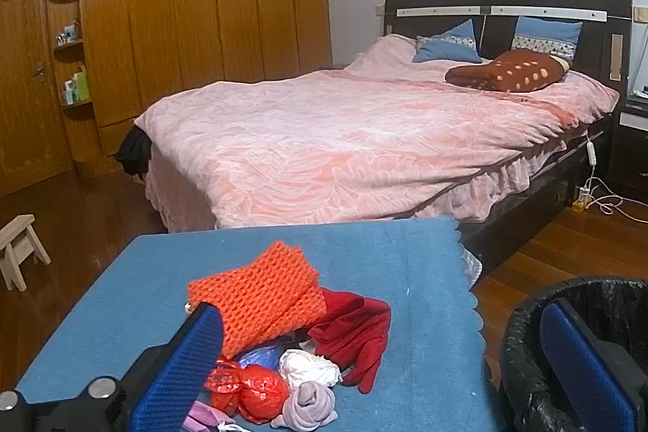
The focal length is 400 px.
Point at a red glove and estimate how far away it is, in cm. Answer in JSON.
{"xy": [356, 337], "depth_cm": 36.7}
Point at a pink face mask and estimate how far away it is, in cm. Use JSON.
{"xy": [208, 420], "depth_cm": 27.8}
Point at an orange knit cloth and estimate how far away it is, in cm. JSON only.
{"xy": [260, 297], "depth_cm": 37.4}
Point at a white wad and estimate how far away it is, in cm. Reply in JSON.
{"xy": [308, 365], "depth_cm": 34.3}
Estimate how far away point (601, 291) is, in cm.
44.9
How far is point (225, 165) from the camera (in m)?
0.838
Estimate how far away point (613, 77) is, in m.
1.840
